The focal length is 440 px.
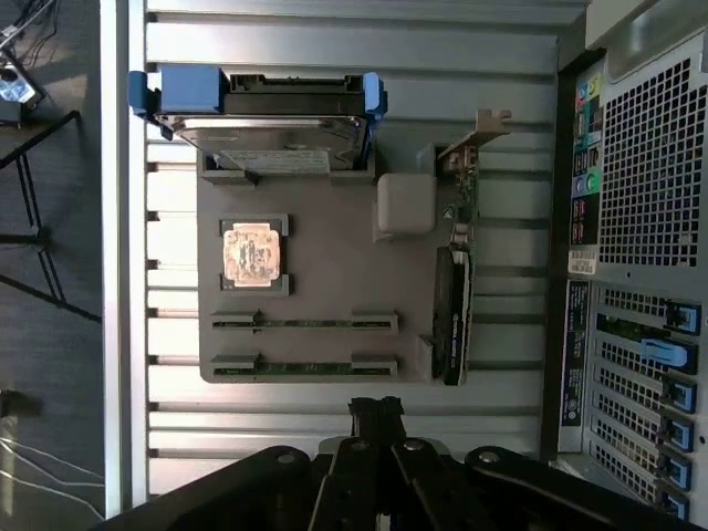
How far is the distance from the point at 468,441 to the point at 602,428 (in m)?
0.102

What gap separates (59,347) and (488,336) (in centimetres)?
127.1

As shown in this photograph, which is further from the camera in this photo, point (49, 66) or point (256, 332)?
point (49, 66)

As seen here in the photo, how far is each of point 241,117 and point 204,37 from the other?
0.653ft

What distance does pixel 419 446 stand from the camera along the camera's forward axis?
107 mm

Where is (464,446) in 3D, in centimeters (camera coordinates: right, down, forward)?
(9.4, 14.8, 36.6)

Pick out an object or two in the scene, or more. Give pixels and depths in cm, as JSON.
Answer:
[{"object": "processor chip", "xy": [256, 254], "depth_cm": 33.6}, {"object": "holder", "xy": [283, 284], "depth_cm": 34.0}, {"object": "upright expansion card", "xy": [454, 300], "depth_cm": 28.1}, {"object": "silver hard drive", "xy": [267, 133], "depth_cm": 21.5}]

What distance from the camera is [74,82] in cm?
116.7

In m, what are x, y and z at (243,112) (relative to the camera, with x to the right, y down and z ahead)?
(-0.050, -0.073, 0.200)

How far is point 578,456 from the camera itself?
34.7cm

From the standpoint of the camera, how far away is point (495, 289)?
0.363 meters

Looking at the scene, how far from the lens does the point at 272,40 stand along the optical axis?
34.8cm

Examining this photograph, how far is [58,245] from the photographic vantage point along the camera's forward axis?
1.185m

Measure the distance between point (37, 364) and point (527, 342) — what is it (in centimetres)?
135.3

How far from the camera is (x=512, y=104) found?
0.355 metres

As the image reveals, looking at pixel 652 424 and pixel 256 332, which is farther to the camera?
pixel 256 332

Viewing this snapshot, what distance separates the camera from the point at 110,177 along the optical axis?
35.2 cm

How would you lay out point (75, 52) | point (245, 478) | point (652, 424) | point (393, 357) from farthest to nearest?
point (75, 52) > point (393, 357) > point (652, 424) > point (245, 478)
